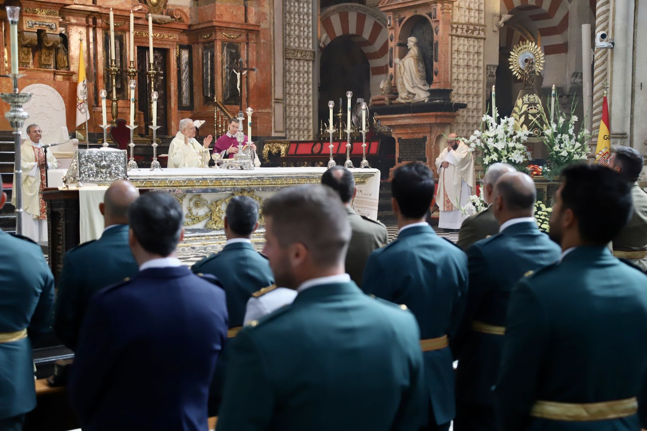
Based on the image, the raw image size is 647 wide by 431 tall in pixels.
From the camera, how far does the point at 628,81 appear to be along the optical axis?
8.20 m

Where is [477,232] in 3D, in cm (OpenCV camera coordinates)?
(79, 8, 391)

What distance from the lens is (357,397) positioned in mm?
1638

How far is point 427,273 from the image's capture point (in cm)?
284

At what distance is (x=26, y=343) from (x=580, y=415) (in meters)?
2.06

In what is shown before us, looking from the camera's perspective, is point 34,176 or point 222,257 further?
point 34,176

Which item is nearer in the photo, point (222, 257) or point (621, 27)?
point (222, 257)

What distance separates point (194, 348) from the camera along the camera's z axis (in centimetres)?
225

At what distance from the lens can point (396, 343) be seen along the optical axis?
1700mm

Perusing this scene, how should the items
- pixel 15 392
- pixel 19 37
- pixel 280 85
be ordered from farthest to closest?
pixel 280 85 > pixel 19 37 > pixel 15 392

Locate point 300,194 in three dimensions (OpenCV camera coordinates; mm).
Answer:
(-51, -48, 1693)

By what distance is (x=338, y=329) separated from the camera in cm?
162

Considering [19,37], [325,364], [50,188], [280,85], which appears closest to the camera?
[325,364]

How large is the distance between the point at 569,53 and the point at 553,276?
18307 millimetres

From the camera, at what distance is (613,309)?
6.82ft

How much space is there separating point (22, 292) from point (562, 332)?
196cm

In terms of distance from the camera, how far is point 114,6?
14672 millimetres

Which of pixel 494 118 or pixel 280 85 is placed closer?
pixel 494 118

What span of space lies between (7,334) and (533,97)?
35.4 feet

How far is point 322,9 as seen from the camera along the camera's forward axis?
20.9 m

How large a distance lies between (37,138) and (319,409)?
33.4 ft

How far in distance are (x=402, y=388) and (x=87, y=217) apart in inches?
220

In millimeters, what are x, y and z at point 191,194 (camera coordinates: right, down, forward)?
(-1541, -249, 8875)
